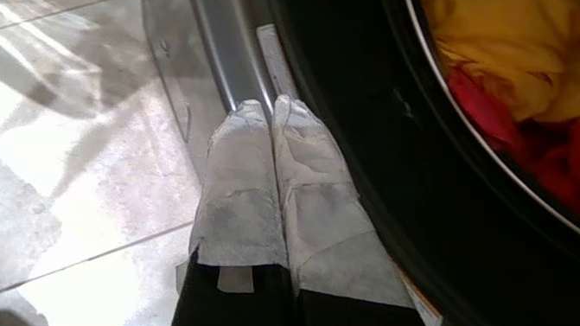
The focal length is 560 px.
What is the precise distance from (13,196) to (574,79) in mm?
606

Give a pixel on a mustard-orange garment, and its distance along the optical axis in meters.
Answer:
(532, 26), 0.385 meters

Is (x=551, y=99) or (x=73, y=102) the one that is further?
(x=73, y=102)

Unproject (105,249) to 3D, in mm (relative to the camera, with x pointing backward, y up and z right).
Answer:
(-669, -107, -228)

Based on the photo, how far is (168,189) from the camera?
70.6 cm

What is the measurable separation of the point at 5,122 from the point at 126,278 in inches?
10.13

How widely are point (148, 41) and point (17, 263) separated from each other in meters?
0.329

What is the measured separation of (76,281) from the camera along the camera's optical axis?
25.68 inches

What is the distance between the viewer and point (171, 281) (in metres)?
0.677

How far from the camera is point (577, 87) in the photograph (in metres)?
0.397

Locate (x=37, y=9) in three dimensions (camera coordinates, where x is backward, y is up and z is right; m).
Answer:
(-0.733, 0.213, -0.352)

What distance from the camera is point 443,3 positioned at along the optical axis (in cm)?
40.9

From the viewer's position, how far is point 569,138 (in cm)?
40.8

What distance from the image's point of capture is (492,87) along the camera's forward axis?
1.298 ft

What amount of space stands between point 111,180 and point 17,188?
116 mm

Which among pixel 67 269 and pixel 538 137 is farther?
pixel 67 269

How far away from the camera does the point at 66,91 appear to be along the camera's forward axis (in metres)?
0.713

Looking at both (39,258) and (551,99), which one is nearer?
(551,99)
